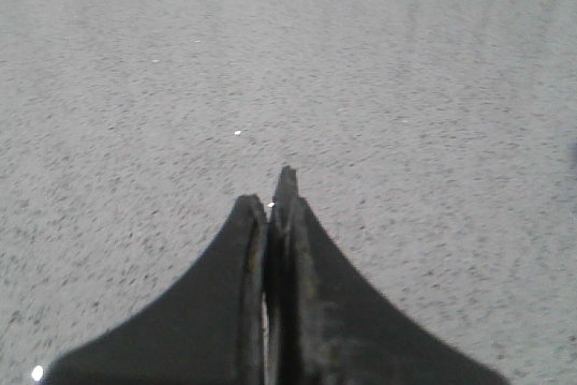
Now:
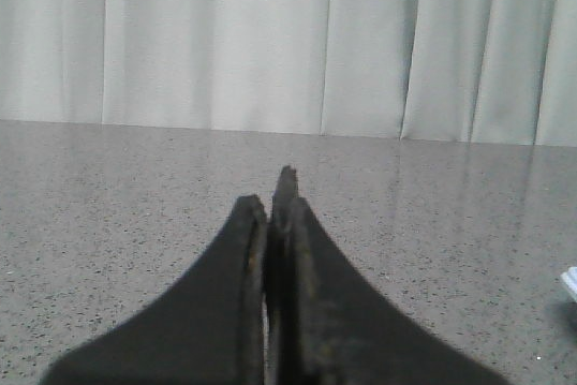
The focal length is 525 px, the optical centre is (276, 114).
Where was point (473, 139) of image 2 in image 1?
out of view
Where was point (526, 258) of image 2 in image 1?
[551, 91]
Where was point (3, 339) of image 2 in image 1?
[28, 207]
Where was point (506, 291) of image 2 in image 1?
[528, 130]
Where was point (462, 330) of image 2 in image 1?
[480, 176]
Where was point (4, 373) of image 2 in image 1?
[34, 243]
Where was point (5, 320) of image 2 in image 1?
[27, 187]
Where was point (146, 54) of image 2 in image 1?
out of view
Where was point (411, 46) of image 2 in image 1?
out of view
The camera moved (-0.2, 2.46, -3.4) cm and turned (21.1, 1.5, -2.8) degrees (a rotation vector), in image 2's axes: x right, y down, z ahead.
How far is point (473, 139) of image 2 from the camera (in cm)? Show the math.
Match in image 1: out of view, so can't triangulate
Depth ≈ 77.9 cm
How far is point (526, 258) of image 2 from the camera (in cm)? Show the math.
Match in image 1: (551, 91)
Lens distortion: small
Corrected for the turn = (551, 91) rotated by (-21.1, -1.5, 2.8) degrees = (545, 304)
Shift in y = 304 - 258 = 46 px
Pixels from centre = 304 - 114 = 190 px
Depth = (focal length × move down - pixels from centre × move ahead) / shift = (525 × 2.46 - 190 × (-3.4)) / 46 = (1291.5 - (-646)) / 46 = 1937.5 / 46 = 42.1 cm
